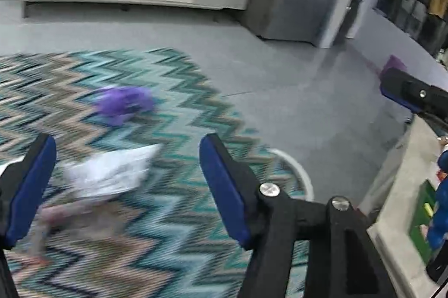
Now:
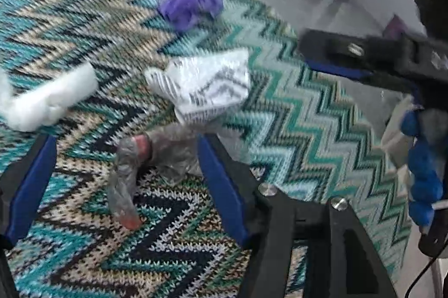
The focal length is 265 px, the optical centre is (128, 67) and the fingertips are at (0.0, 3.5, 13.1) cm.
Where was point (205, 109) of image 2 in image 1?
[95, 195]
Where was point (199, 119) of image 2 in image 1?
[91, 202]
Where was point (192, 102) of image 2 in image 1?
[88, 190]
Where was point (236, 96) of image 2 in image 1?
[131, 185]
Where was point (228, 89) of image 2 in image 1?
[125, 180]
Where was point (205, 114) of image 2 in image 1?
[95, 199]
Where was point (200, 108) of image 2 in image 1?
[92, 194]
